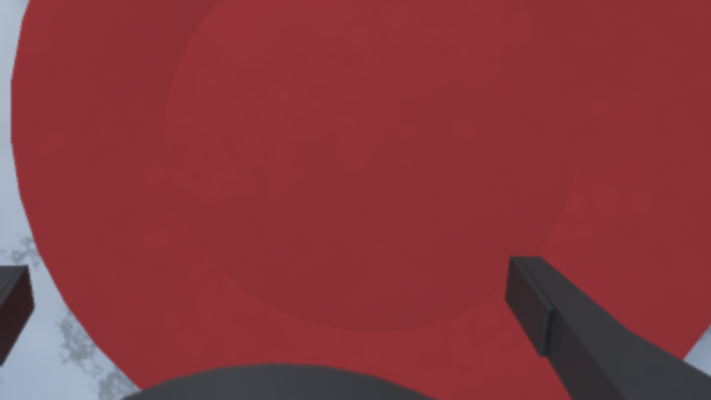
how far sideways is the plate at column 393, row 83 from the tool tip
1.8 inches to the right

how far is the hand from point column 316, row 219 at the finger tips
~4.9 inches

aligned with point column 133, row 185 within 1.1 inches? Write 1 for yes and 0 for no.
0

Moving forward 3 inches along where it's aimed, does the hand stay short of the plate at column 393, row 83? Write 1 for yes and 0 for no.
1

